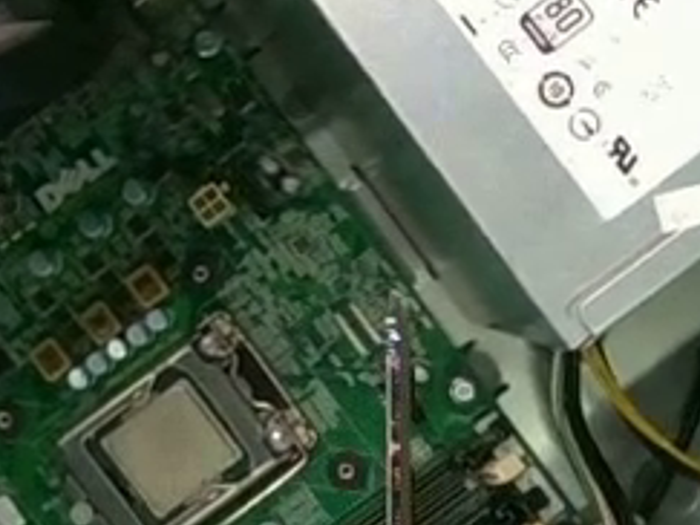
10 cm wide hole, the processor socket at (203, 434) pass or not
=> Yes.
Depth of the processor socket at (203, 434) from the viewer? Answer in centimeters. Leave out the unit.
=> 34.4
